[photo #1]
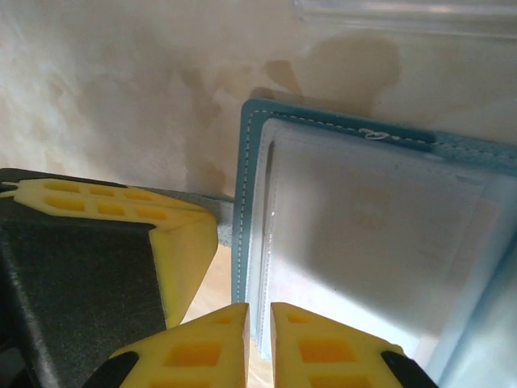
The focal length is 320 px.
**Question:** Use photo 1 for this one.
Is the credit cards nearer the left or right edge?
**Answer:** Right

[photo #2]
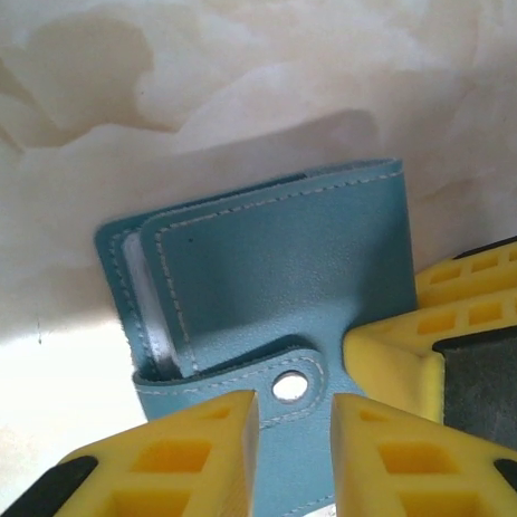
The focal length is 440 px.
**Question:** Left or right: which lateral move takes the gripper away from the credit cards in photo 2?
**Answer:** Right

